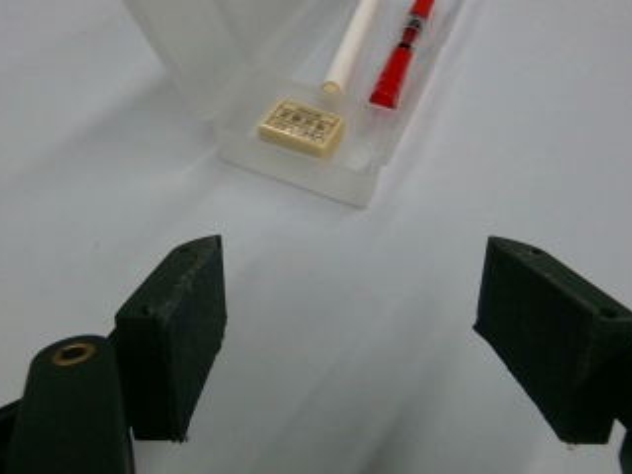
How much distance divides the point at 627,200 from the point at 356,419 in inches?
6.01

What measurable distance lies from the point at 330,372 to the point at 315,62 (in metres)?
0.173

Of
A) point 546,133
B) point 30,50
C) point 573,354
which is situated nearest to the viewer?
point 573,354

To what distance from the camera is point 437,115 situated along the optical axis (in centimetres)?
21.7

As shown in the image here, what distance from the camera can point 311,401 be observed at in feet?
0.447

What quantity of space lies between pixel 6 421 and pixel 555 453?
140mm

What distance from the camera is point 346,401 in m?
0.136

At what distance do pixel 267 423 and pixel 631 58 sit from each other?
28.2 centimetres

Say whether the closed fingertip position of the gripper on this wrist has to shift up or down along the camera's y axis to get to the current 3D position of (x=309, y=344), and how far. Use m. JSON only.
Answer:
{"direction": "down", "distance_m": 0.029}

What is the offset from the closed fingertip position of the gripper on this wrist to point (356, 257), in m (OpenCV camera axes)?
(0.006, 0.001, 0.054)

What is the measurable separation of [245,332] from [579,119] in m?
0.196

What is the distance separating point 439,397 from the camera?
137 millimetres

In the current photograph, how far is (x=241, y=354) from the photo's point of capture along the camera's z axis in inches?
5.70

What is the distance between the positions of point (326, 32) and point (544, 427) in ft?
0.756

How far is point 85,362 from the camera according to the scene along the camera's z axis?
6.3cm

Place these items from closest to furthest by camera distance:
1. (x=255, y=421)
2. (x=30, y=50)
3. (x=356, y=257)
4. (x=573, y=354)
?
(x=573, y=354) < (x=255, y=421) < (x=356, y=257) < (x=30, y=50)

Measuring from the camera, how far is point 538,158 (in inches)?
7.86

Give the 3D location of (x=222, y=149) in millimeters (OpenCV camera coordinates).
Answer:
(-42, -39, 192)

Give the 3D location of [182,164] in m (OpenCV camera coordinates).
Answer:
(-0.060, -0.033, 0.194)

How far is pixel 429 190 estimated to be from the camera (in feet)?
0.616

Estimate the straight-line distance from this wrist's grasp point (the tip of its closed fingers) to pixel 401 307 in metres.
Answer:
0.050

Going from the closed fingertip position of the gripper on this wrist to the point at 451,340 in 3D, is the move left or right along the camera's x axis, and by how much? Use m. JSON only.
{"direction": "right", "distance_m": 0.037}

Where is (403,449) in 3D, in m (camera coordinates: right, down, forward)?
(0.026, 0.064, 0.128)

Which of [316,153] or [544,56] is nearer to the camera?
[316,153]

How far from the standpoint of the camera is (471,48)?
25.2cm

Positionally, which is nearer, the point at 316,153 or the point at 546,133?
the point at 316,153

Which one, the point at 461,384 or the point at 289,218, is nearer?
the point at 461,384
